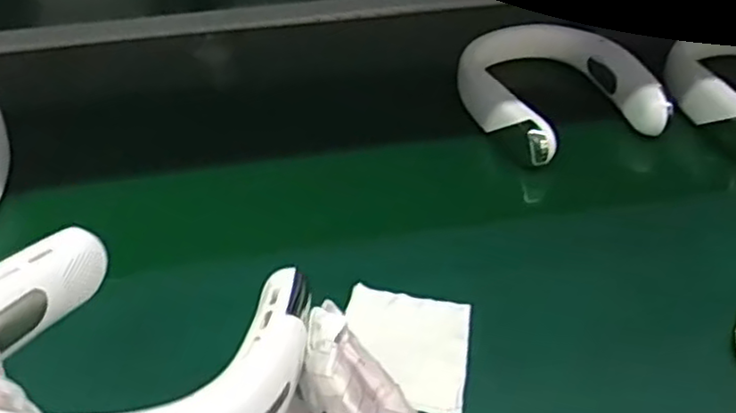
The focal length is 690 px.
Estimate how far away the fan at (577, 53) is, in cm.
74.1
